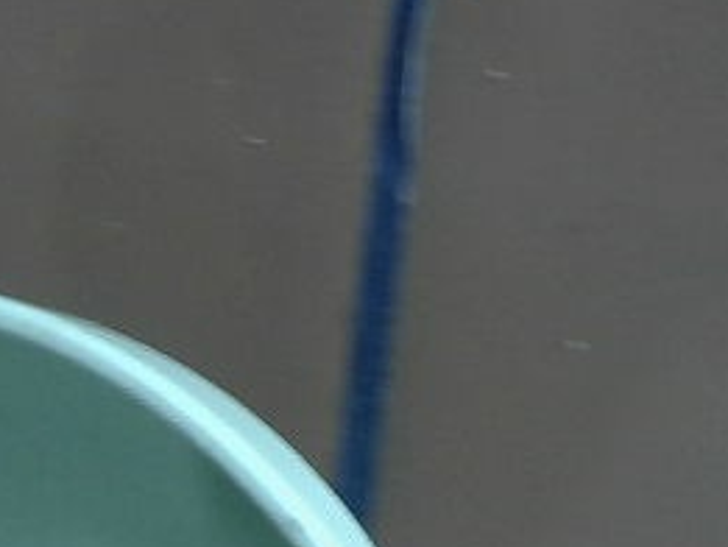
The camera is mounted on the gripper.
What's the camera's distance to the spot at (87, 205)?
12.5 in
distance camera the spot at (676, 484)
10.3 in
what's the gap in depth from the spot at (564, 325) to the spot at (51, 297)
2.0 in
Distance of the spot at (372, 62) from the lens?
11.2 in
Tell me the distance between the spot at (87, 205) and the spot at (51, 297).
1.0 in
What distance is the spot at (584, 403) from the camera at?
10.6 in
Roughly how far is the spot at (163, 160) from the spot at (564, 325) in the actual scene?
4.1 in
